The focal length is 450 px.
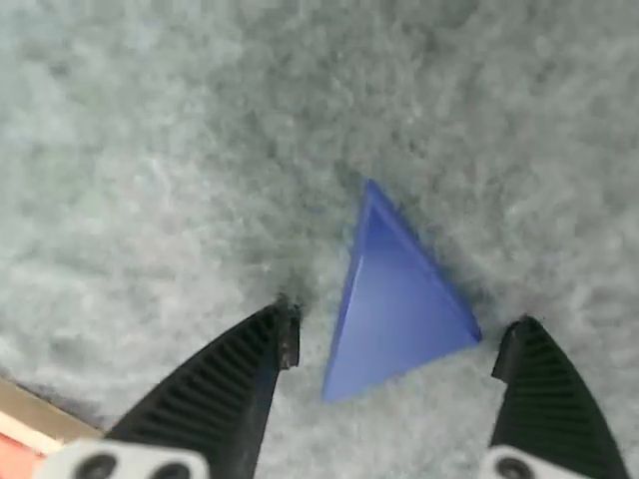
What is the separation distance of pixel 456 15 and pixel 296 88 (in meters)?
0.03

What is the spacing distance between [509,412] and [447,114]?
59mm

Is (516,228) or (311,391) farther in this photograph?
(311,391)

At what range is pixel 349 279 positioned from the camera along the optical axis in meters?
0.11

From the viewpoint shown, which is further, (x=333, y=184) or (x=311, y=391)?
(x=311, y=391)

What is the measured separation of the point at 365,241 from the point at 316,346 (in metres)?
0.04

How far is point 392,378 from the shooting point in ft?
0.43

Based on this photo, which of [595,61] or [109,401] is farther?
[109,401]

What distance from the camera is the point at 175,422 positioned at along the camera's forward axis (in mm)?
83

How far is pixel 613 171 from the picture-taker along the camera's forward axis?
0.10 meters

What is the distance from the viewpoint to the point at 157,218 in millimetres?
104

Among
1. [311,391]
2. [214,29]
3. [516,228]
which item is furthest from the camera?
[311,391]

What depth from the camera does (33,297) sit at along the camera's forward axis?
0.12 m

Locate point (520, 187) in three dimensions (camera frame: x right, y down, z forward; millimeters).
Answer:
(44, -10, 98)

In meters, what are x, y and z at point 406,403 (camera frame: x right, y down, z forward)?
(0.027, 0.051, 0.136)

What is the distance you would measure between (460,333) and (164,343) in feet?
0.26

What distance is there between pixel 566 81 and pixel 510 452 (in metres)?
0.07

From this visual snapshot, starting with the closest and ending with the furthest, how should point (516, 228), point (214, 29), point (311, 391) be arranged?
point (214, 29) → point (516, 228) → point (311, 391)

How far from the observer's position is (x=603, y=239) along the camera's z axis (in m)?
0.10

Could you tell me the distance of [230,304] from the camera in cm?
11.8

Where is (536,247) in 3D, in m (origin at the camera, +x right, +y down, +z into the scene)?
(0.052, 0.003, 0.106)

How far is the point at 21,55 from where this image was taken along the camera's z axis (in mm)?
86
